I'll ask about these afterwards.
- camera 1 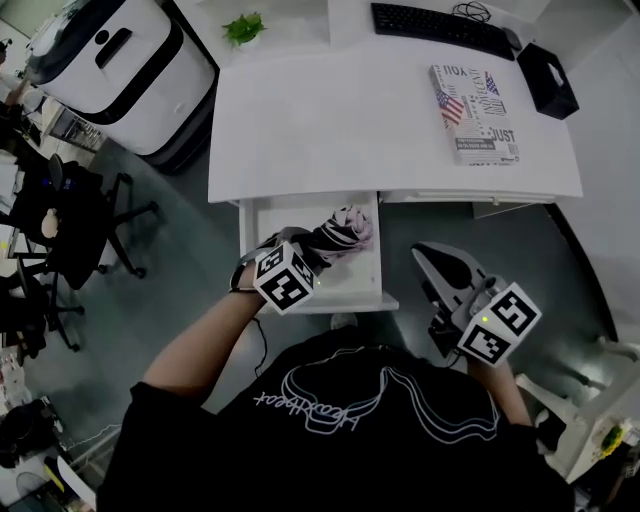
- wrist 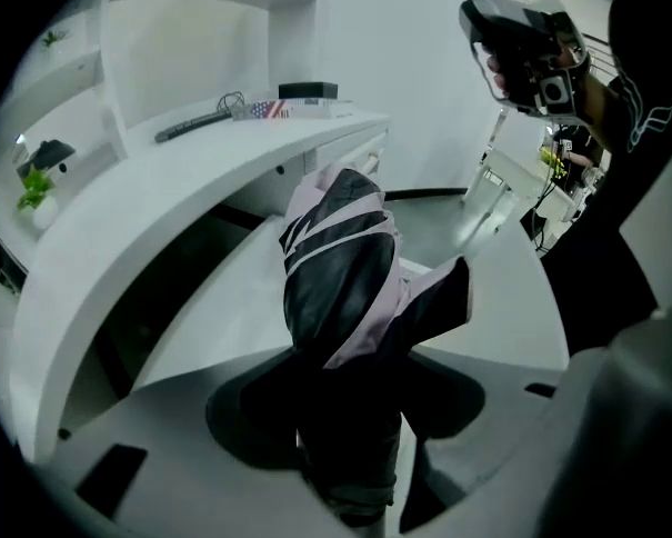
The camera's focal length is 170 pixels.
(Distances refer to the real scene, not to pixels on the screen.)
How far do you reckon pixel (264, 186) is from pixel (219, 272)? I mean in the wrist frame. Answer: 5.9 inches.
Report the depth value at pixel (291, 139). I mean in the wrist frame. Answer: 6.1 inches.
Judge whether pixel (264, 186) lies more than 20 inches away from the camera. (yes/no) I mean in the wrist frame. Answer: No.
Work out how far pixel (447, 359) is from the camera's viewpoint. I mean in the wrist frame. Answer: 2.8 inches.
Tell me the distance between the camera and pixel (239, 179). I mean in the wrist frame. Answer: 4.6 inches.
